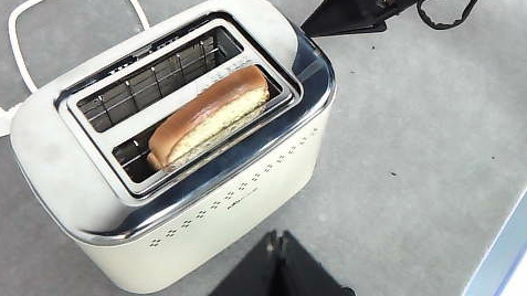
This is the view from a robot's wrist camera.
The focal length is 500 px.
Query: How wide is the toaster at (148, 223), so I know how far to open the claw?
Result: 9.9 inches.
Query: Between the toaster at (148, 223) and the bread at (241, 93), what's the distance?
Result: 4.7 inches.
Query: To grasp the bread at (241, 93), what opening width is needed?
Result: 1.3 inches.
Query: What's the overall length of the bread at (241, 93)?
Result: 4.4 inches.
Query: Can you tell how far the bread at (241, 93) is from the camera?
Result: 15.4 inches.
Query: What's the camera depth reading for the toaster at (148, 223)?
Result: 13.8 inches.
